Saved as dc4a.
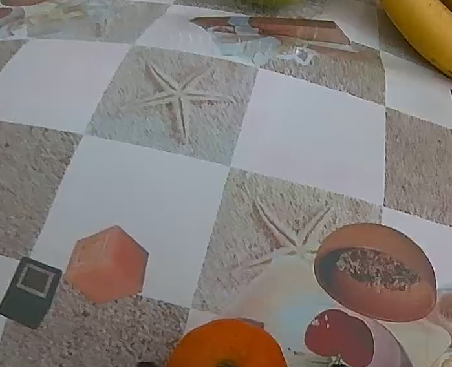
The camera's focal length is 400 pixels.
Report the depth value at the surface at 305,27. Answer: About 0.233m.
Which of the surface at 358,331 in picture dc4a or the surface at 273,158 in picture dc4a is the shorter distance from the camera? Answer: The surface at 358,331 in picture dc4a.
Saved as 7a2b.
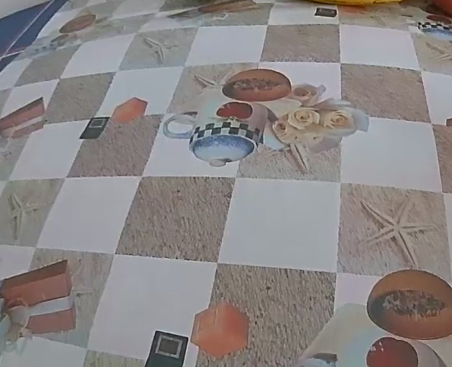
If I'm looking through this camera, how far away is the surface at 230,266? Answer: About 0.221m.
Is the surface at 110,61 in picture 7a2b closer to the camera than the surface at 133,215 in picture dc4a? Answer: No.
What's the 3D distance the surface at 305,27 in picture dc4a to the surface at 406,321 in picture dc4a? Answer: About 0.181m.
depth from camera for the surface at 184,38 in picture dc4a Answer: About 0.212m.
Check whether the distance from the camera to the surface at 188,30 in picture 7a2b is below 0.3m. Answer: No.
